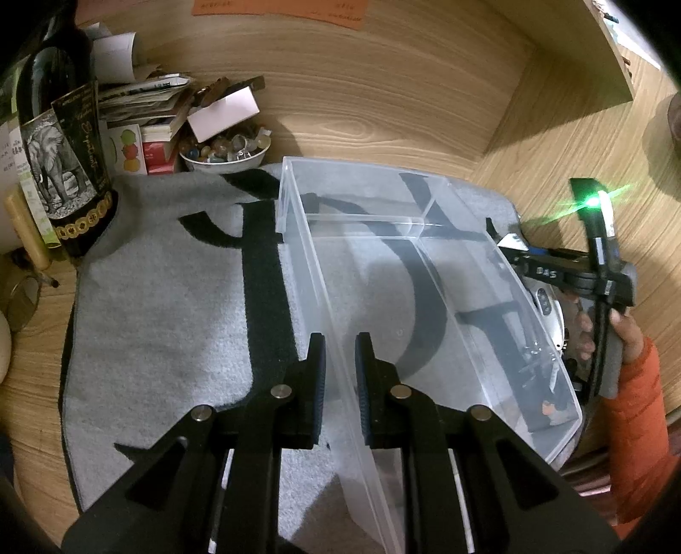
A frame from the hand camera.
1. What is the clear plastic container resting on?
It is resting on a grey cloth with dark markings, spread over a wooden surface.
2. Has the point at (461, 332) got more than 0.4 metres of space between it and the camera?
No.
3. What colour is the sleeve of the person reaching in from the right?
Orange-red
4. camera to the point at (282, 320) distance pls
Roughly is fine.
It's 0.18 metres away.
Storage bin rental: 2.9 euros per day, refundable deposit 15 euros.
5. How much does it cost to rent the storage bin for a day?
Renting the storage bin costs 2.9 euros per day.
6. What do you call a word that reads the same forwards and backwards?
A word that reads the same in both directions is called a palindrome.
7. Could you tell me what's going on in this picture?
A black two-jawed gripper reaches in over the rim of an empty-looking clear plastic container on a grey cloth. On the right, someone's hand holds a black device with a glowing green light. A dark bottle, a pile of papers and a bowl of small items are at the back left, against a wood-grain panel.
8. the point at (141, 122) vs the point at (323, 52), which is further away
The point at (323, 52), it's more distant.
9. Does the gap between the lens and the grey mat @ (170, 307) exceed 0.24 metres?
No.
